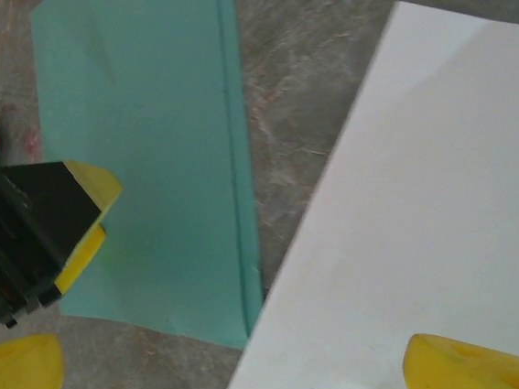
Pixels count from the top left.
the files located at <394, 275> offset from the fingertips along pointing direction ... 6.1 centimeters
distance from fingertips to the folder located at <147, 175> ... 20.1 centimeters
the files located at <394, 275> lateral displacement relative to the gripper ... 7.1 centimeters right
